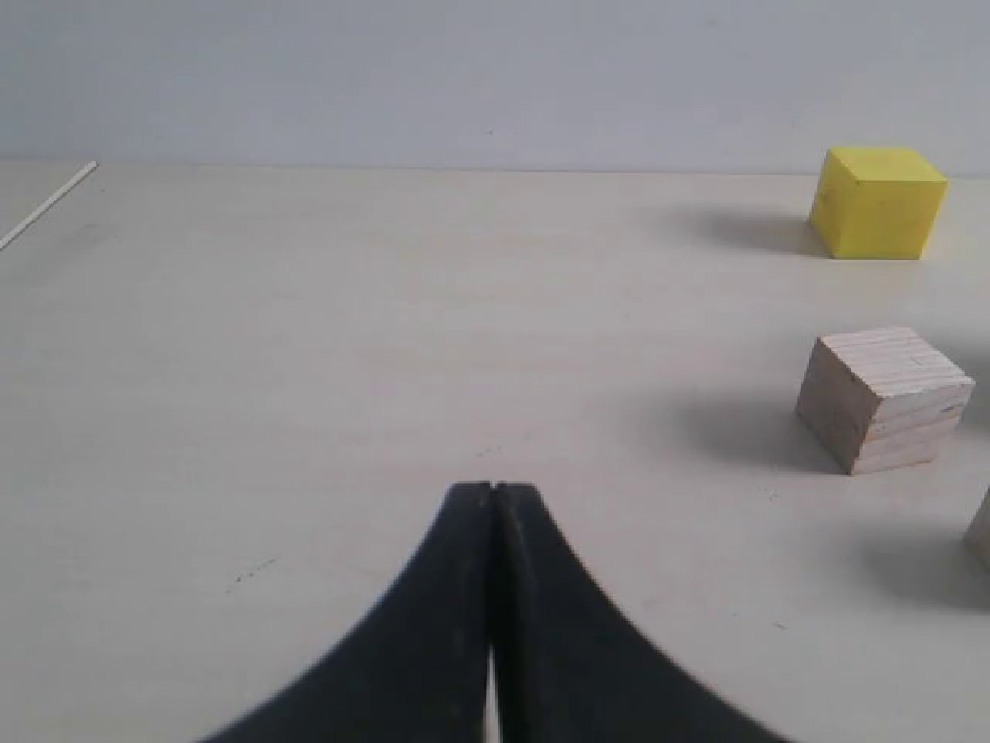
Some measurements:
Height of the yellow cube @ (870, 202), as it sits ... 6.2 cm.
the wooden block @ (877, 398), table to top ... 5.0 cm.
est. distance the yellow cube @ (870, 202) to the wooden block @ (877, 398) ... 22.1 cm.
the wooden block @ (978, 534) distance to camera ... 32.9 cm.
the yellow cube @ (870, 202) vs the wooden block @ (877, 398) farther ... The yellow cube.
